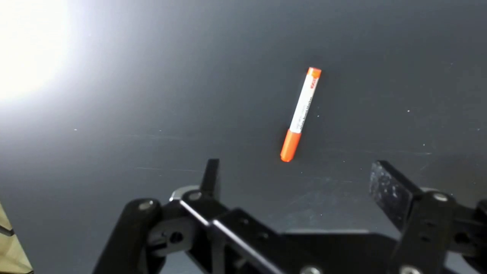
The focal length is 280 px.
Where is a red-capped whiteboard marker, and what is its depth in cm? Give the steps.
Location: (301, 110)
Edges: (284, 162), (316, 67)
Apparent span = sqrt((316 - 284)^2 + (162 - 67)^2) = 100 px
Actual span ≈ 14.5 cm
Depth = focal length * actual span / apparent span = 280 * 14.5 / 100 = 40.6 cm
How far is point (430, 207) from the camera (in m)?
0.105
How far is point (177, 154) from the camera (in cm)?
44.8
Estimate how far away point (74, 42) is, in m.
0.389
